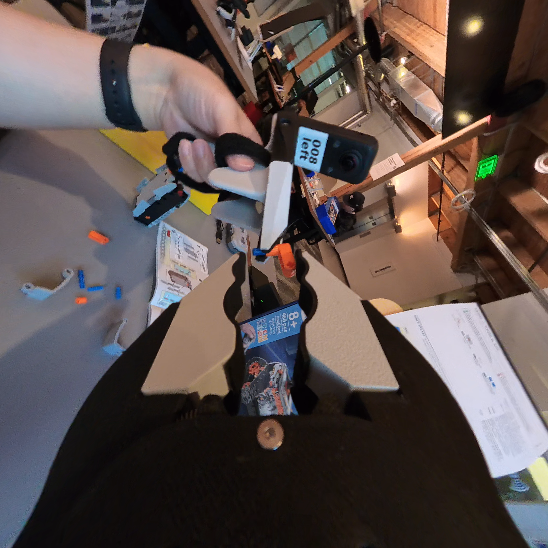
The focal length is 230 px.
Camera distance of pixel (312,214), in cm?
Around 230.5cm.
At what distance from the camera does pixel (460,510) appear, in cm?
Around 4.0cm.
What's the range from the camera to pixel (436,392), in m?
Around 0.062m.
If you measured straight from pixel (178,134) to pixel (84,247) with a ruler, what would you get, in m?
Around 0.219m.
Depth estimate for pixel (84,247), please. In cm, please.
Around 30.9cm.
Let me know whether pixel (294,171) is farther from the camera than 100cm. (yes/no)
Yes.
